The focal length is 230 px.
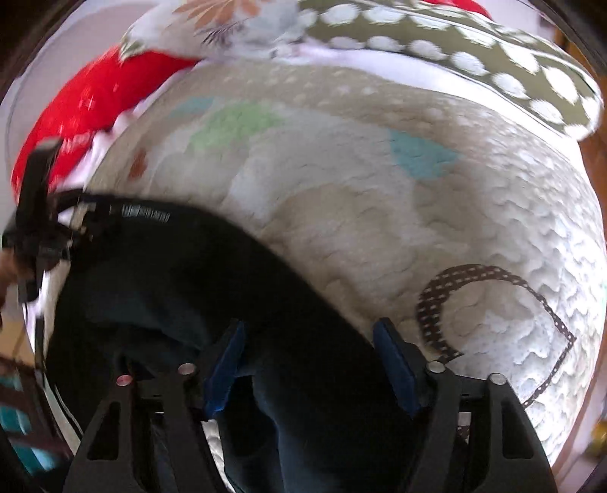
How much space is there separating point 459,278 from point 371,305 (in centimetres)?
5.2

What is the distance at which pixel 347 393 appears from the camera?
97mm

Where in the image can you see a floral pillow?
(235,22)

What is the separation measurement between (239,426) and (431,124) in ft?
0.833

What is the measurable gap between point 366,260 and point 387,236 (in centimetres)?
1.8

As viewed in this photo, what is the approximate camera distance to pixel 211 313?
12.2 centimetres

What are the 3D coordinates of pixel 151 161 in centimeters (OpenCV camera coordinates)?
(-18.5, -11.7, 21.1)

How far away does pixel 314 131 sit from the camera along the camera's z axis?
165mm

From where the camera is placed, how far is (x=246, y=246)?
0.459ft

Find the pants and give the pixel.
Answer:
(189,273)

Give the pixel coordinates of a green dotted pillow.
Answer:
(455,49)

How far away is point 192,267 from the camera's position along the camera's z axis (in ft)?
0.441

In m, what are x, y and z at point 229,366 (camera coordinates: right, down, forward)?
(-0.032, 0.043, 0.084)

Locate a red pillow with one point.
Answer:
(83,110)

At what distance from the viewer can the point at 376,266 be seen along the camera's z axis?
0.122m

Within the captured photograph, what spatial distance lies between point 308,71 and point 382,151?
6.65 inches

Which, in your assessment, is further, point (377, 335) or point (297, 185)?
point (297, 185)

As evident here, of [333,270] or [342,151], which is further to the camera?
[342,151]

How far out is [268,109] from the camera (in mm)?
188

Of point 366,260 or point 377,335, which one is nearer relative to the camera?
point 377,335

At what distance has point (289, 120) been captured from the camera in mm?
175
